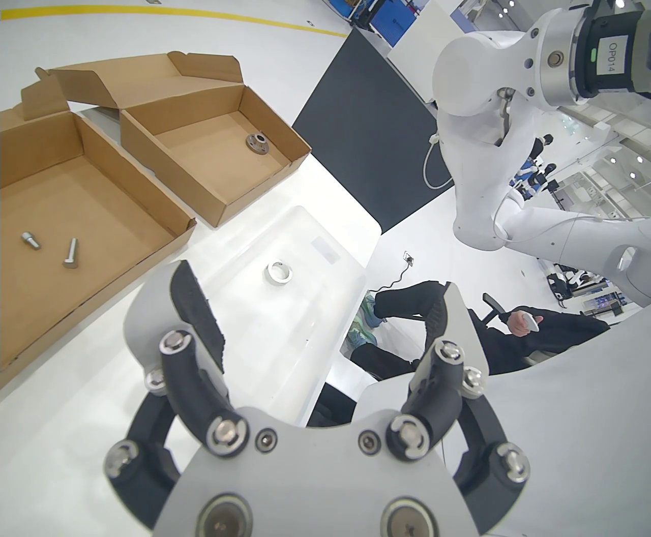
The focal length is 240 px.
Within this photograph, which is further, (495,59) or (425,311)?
(425,311)

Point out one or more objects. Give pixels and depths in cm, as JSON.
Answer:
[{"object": "dark flange", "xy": [258, 143], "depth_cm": 55.9}]

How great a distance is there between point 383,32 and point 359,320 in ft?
22.351

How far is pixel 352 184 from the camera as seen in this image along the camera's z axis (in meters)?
1.255

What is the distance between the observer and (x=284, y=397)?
371 mm

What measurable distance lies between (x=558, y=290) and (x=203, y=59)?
7.935 metres

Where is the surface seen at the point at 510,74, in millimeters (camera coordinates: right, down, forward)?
(167, -171, 192)

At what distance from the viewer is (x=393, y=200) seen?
1214 mm

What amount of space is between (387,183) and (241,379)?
1.104 m

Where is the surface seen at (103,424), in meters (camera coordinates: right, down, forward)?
(-0.235, 0.168, 0.247)

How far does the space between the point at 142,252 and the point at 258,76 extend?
248.0 centimetres

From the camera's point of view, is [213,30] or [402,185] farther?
[213,30]

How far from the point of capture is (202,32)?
1.847 meters

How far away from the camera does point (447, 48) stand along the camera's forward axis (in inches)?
8.72

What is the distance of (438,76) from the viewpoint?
249 mm

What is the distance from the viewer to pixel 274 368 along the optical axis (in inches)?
15.08

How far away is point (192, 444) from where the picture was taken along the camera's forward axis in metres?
0.284

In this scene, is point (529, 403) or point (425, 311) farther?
point (425, 311)
